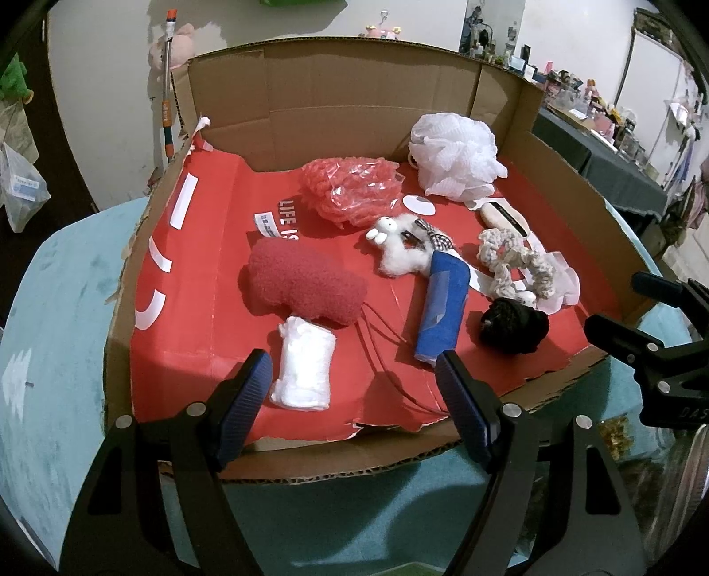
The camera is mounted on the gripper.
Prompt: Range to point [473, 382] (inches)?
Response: 3.3 in.

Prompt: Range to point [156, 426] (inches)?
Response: 2.5 in.

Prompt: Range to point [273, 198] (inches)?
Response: 9.1 in.

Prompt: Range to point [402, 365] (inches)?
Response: 5.7 in.

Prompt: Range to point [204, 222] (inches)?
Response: 6.7 in.

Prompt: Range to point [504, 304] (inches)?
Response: 5.8 in.

